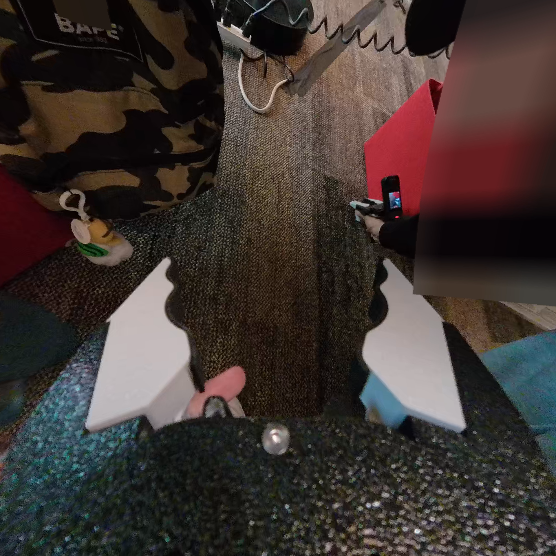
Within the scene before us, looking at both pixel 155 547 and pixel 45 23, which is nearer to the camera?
pixel 155 547

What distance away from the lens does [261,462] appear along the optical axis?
4.6 centimetres

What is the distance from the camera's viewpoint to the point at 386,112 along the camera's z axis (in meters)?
1.04

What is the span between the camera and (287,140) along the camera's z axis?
0.75 m

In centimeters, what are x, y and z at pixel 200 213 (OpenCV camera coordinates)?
(-18.7, -15.7, 56.6)

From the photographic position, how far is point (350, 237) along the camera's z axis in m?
0.74

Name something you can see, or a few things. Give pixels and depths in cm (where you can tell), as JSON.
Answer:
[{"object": "white cable", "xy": [261, 110]}, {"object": "small plush keychain", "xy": [96, 237], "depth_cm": 32.0}, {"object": "coiled black cord", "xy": [354, 39]}, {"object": "camouflage bag", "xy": [105, 114], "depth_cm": 24.5}, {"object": "grey tape strip", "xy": [331, 54], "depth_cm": 96.4}]

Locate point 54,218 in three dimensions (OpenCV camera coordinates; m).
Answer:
(-0.315, -0.084, 0.329)

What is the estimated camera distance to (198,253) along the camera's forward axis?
0.54 meters

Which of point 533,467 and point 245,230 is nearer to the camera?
point 533,467

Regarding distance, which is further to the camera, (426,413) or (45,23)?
(45,23)

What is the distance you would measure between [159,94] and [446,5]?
25.7cm

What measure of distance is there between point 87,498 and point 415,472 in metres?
0.06

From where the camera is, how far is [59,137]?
0.778 feet

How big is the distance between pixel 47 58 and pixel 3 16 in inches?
1.10

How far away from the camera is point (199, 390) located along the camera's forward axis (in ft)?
0.25

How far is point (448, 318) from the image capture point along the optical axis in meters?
0.86

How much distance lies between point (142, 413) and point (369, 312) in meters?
0.09
